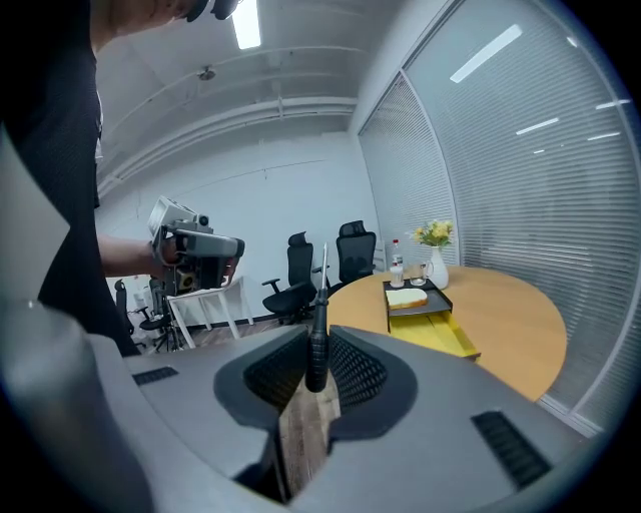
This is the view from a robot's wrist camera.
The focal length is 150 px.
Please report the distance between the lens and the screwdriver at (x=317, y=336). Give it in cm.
The depth of the screwdriver at (x=317, y=336) is 10.3 cm.
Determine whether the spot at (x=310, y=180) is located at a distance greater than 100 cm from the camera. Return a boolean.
True
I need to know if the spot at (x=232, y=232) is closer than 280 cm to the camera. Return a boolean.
True
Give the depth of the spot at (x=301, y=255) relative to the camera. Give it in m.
The estimated depth of the spot at (x=301, y=255) from the camera is 1.812 m.
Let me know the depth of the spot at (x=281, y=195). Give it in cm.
From the viewpoint of this photo, the spot at (x=281, y=195) is 196.4 cm away.
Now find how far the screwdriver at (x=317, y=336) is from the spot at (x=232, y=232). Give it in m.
Taking depth into account, the spot at (x=232, y=232) and the screwdriver at (x=317, y=336) are 2.223 m apart.
